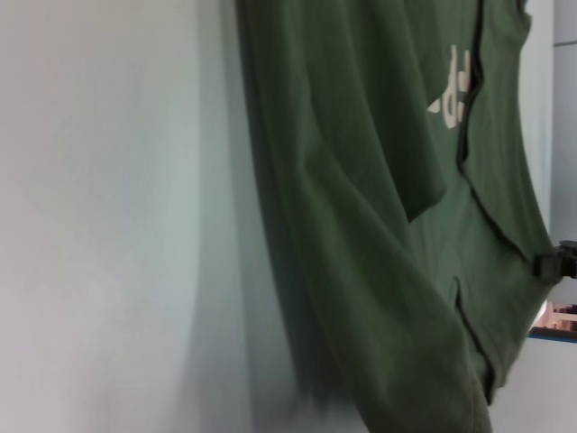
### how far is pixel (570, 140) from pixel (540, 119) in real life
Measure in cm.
15.7

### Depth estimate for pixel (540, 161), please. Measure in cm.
70.9

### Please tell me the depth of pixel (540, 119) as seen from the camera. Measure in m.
0.700

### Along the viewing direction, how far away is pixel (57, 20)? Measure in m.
0.120

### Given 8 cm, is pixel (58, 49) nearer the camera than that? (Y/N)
N

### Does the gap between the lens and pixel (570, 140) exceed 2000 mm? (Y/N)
N

